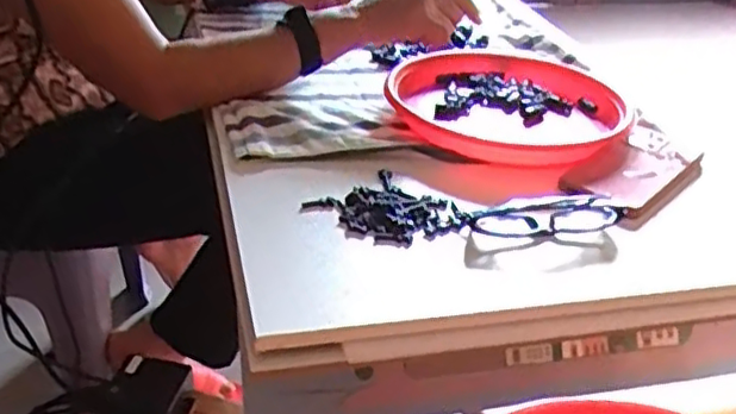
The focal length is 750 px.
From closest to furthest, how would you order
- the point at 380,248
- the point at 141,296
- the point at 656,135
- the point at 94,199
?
the point at 380,248
the point at 656,135
the point at 94,199
the point at 141,296

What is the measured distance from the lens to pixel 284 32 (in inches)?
31.46

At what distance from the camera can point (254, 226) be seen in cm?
60.7

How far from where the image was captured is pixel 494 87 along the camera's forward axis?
0.85 meters

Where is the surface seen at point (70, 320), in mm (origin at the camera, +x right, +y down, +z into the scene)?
(-394, 151, 998)

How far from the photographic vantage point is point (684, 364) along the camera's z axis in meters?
0.71

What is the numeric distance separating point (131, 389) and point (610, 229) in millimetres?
533

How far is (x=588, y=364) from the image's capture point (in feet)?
2.24

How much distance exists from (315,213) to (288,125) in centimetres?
15.7

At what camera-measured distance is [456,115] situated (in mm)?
811

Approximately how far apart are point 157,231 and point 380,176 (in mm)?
384

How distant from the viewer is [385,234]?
1.959 feet

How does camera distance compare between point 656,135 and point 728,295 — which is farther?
point 656,135

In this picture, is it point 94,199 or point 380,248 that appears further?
point 94,199

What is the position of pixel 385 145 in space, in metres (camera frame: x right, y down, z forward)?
(0.017, -0.059, 0.725)

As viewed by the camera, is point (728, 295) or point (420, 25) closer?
point (728, 295)

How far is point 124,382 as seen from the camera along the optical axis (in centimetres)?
82.7

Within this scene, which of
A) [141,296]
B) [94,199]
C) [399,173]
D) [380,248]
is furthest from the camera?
[141,296]

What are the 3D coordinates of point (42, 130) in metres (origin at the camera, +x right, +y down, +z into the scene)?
(-0.362, -0.085, 0.837)

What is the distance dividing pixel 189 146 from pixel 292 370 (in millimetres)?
415

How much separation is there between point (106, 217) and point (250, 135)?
0.27 meters

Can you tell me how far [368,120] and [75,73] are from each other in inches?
13.75

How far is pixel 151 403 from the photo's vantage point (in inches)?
32.27
